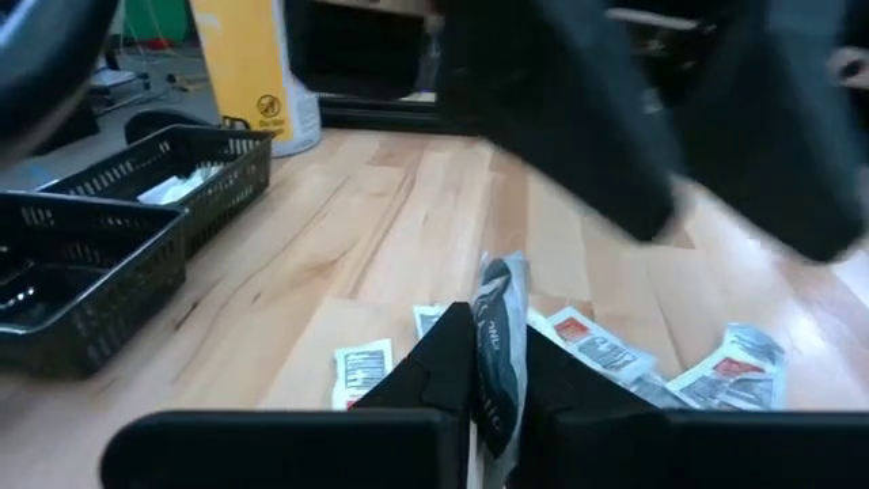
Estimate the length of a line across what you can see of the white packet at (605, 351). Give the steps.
Physical size ~ 6.1 cm
Edge pixels: (550, 318), (643, 374)
Size in the image = sqrt((643 - 550)**2 + (374 - 318)**2) = 109 px
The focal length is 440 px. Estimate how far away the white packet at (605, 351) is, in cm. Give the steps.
Depth = focal length * physical size / size in the image = 440 * 6.1 / 109 = 24.6 cm
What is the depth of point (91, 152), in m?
2.711
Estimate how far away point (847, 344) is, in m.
0.258
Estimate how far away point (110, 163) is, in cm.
36.3
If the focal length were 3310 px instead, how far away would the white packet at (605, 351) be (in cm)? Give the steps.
Depth = focal length * physical size / size in the image = 3310 * 6.1 / 109 = 185.2 cm
